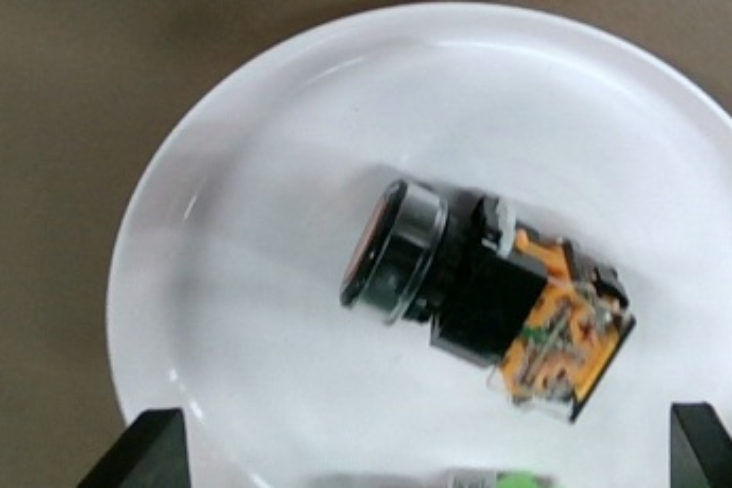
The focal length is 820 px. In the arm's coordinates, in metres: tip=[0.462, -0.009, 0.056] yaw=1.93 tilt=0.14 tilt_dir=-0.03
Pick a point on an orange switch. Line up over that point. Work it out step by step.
Orange switch: pixel (478, 298)
Where the gripper would land: (442, 338)
Gap right in the picture: about 0.009 m
Gap up in the picture: about 0.010 m
Picture right, in the arm's axes = (cos(yaw), sin(yaw)) = (cos(1.93), sin(1.93)) = (-0.352, 0.936)
Picture up, in the arm's axes = (-sin(yaw), cos(yaw)) = (-0.936, -0.352)
Move = gap right * picture right + gap up * picture up = 0.009 * (-0.352, 0.936) + 0.010 * (-0.936, -0.352) = (-0.013, 0.005) m
New position = tip + move = (0.462, -0.009) + (-0.013, 0.005) = (0.449, -0.004) m
Length of the move = sqrt((-0.013)^2 + 0.005^2) = 0.014 m
Lined up already (within 0.02 m)? 0.014 < 0.02, so yes
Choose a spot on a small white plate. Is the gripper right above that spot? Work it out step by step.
Small white plate: pixel (478, 64)
Where the gripper would land: (442, 338)
Gap right in the picture: about 0.008 m
Gap up in the picture: about 0.061 m
Picture right, in the arm's axes = (cos(yaw), sin(yaw)) = (cos(1.93), sin(1.93)) = (-0.352, 0.936)
Picture up, in the arm's axes = (-sin(yaw), cos(yaw)) = (-0.936, -0.352)
Move = gap right * picture right + gap up * picture up = 0.008 * (-0.352, 0.936) + 0.061 * (-0.936, -0.352) = (-0.060, -0.014) m
New position = tip + move = (0.462, -0.009) + (-0.060, -0.014) = (0.402, -0.023) m
Length of the move = sqrt((-0.060)^2 + (-0.014)^2) = 0.062 m
Lined up (within 0.02 m)? 0.062 >= 0.02, so no
